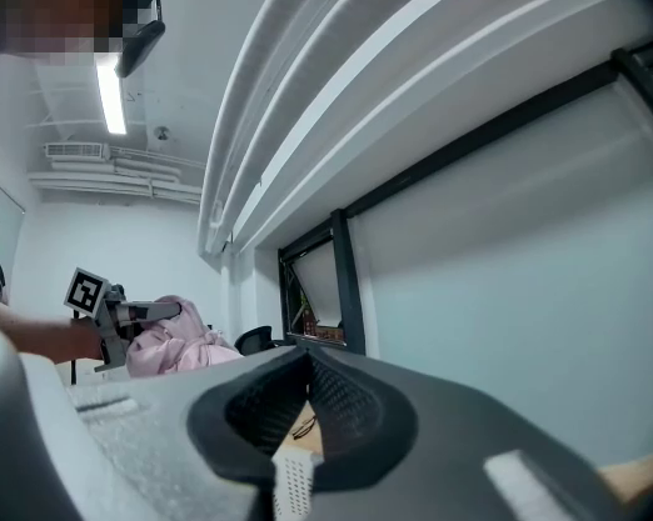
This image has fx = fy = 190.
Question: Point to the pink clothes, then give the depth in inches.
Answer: (177,346), 8.6 inches

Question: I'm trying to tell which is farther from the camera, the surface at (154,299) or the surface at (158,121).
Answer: I think the surface at (154,299).

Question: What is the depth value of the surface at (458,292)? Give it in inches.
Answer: Looks like 29.7 inches.

